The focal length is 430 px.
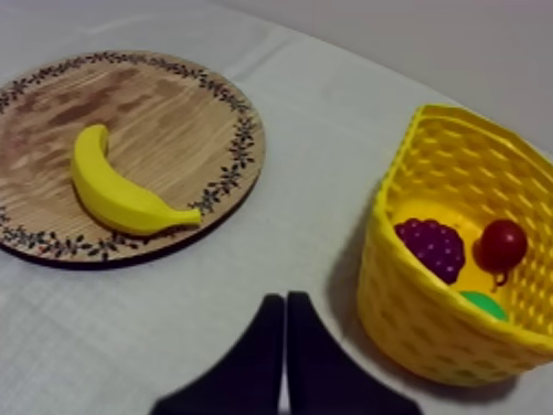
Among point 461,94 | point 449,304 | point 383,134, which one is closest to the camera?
point 449,304

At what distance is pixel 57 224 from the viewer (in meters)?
0.29

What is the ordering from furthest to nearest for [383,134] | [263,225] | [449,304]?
1. [383,134]
2. [263,225]
3. [449,304]

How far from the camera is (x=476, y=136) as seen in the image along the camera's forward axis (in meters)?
0.35

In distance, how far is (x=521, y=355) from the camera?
8.13 inches

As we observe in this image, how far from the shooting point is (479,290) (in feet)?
1.13

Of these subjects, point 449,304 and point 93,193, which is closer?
point 449,304

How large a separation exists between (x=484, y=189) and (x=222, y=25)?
0.42 meters

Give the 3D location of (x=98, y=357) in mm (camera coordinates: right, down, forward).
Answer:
(-114, 94, 244)

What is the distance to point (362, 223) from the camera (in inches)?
14.59

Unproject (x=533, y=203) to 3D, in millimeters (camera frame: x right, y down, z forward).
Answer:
(241, -4, 351)

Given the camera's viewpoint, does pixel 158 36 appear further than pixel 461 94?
No

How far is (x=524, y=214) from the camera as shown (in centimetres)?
36.0

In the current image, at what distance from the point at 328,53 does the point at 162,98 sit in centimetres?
26.4

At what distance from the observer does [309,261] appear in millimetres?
331

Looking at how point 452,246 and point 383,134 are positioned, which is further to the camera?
point 383,134

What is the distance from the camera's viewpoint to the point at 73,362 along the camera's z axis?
237 mm

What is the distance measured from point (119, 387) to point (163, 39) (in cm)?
43.9

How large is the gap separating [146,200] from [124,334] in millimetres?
94

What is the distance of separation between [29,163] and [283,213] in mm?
232

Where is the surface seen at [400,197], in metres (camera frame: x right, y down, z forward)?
(0.115, -0.010, 0.389)

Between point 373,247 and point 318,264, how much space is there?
9.2 centimetres

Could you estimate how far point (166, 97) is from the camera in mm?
434
